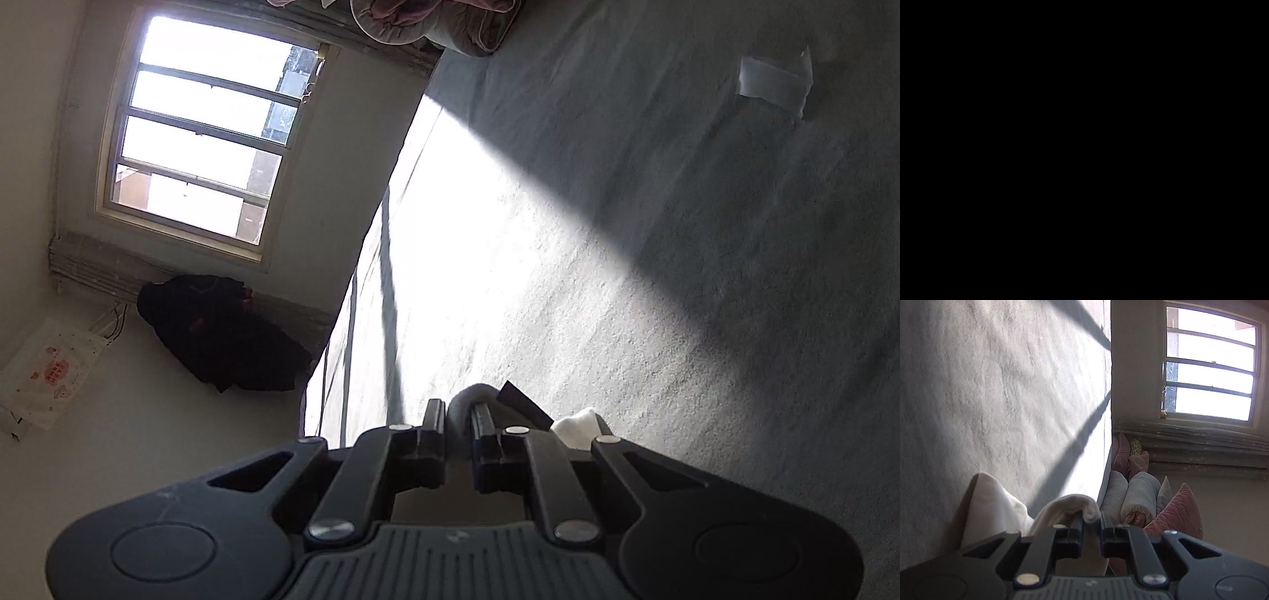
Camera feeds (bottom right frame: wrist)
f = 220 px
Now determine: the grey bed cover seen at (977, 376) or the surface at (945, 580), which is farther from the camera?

The grey bed cover seen at (977, 376).

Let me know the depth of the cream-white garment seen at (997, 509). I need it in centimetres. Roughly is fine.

13 centimetres.

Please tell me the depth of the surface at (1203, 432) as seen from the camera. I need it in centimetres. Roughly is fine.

210 centimetres.

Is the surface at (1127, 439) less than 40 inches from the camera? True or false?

False.

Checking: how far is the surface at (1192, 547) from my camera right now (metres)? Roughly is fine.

0.07 metres.

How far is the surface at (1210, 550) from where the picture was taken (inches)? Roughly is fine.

3 inches.

